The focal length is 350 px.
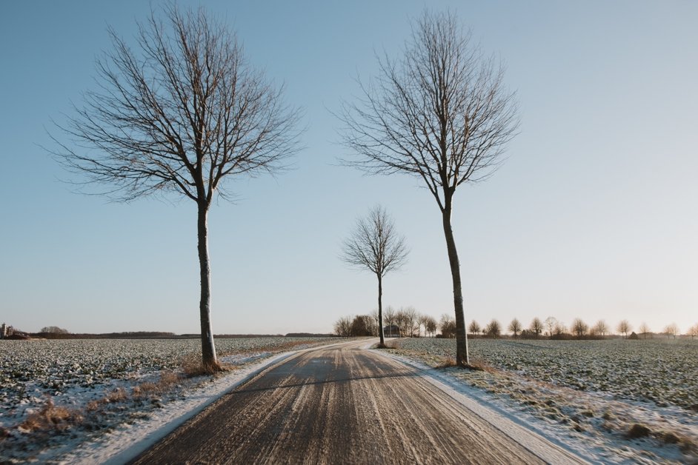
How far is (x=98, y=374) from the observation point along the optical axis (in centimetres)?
1012

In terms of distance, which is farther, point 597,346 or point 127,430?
point 597,346

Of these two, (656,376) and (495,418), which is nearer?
(495,418)

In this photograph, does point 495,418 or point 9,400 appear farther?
point 9,400

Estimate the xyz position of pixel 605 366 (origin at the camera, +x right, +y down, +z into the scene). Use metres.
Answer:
(11.40, 5.97, 15.76)

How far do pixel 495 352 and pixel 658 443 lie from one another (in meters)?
21.7

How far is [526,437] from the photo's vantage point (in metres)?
4.29

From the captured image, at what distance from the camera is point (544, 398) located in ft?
21.7

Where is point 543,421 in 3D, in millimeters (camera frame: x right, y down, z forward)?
(2797, 2722, 5102)

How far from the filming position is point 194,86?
40.1 feet

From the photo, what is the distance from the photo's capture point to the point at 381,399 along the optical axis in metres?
6.20

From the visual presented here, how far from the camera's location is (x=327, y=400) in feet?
20.0

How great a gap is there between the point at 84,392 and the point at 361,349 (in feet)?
55.4

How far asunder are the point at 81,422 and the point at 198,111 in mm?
10090

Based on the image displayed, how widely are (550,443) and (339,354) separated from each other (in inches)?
529

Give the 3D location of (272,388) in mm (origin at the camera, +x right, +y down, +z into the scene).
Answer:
(-1559, 3170, 7211)

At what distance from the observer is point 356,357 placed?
1506cm

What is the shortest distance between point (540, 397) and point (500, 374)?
3.74 metres

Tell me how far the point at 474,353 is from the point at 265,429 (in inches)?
800

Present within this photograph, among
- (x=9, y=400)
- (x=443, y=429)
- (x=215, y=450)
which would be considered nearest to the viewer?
(x=215, y=450)

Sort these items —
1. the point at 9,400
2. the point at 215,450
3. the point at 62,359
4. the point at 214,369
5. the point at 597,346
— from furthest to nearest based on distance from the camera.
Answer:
the point at 597,346 > the point at 62,359 > the point at 214,369 > the point at 9,400 > the point at 215,450

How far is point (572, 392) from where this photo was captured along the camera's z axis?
830cm

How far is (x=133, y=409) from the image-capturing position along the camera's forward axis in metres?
5.68
